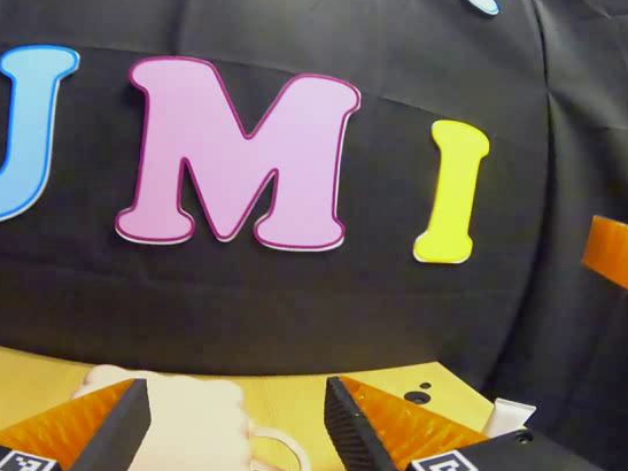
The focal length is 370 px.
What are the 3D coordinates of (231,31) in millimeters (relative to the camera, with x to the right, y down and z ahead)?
(-118, -372, 497)

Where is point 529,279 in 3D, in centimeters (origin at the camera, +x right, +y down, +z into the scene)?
(57.6, 13.7, 84.8)

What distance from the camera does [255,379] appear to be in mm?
634

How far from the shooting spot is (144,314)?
55.0 centimetres

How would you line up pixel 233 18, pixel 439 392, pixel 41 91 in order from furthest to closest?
pixel 439 392, pixel 233 18, pixel 41 91

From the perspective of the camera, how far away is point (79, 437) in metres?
0.08

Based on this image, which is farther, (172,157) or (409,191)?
(409,191)

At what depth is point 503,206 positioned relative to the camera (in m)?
0.76

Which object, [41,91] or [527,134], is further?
[527,134]

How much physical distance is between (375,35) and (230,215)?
1.556 feet

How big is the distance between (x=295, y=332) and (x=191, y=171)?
1.212ft

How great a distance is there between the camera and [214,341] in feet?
1.99

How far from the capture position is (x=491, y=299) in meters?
0.80

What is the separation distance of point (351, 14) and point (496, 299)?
765 mm

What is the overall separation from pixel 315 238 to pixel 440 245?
266 millimetres

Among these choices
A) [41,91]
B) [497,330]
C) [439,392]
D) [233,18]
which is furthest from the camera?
[497,330]

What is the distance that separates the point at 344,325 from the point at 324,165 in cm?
33.5

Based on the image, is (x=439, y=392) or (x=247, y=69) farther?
(x=439, y=392)

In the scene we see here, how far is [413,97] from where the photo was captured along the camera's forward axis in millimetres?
639

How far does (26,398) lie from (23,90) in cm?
56.3

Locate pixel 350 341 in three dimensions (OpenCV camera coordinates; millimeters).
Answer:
(78, 234, 692)

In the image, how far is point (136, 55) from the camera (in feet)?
1.46

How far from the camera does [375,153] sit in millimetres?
620
